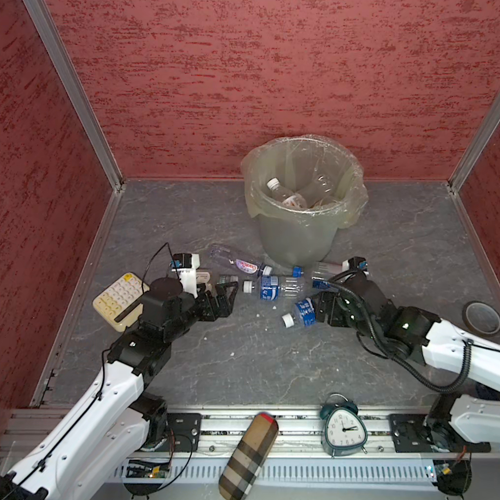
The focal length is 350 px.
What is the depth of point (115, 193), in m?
1.281
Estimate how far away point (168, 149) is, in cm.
117.1
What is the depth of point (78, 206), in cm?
104.4
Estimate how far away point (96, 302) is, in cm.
93.5
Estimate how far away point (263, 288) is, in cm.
91.5
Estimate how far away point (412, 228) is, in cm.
111.5
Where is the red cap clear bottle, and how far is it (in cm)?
(320, 189), 96.5 cm
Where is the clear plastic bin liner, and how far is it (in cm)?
(302, 173), 101.4 cm
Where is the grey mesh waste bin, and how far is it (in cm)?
(301, 191), 103.0 cm
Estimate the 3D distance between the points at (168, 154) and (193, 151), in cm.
8.9
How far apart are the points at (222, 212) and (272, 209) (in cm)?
39.7
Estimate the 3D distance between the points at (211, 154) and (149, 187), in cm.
25.0
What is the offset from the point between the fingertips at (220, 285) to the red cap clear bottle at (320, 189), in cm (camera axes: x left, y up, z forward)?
-25.1, 23.0, 14.6
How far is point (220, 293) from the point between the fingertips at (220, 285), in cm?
9.6
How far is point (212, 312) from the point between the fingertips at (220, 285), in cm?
10.9
